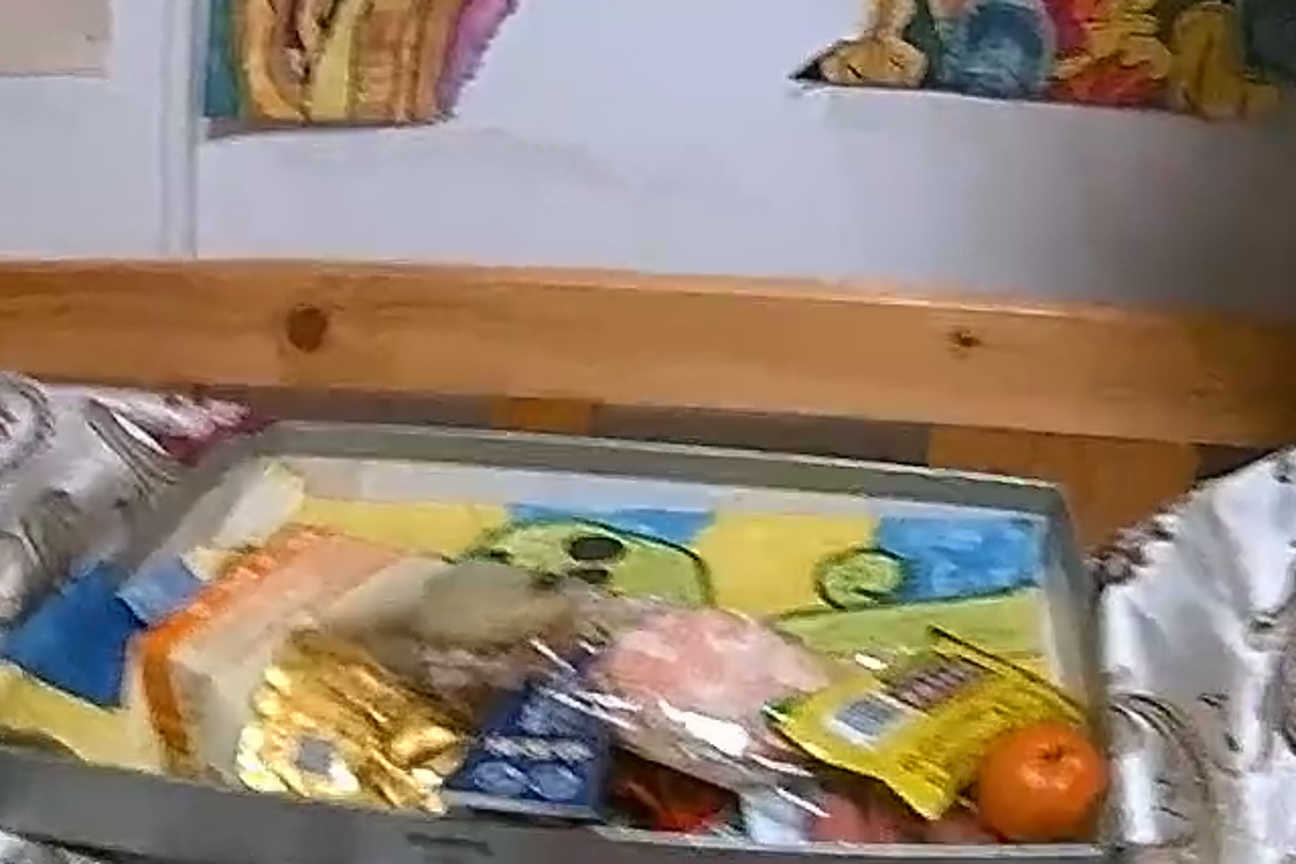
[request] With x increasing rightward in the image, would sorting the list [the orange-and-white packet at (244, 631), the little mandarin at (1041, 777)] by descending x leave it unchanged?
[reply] no
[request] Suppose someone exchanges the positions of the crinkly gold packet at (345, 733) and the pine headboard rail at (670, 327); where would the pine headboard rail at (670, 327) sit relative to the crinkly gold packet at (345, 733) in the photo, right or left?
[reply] left
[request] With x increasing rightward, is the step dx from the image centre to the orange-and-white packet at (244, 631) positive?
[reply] no
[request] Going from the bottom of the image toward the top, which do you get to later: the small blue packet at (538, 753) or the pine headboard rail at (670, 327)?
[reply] the pine headboard rail
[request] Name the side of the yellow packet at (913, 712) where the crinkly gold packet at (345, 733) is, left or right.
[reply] left
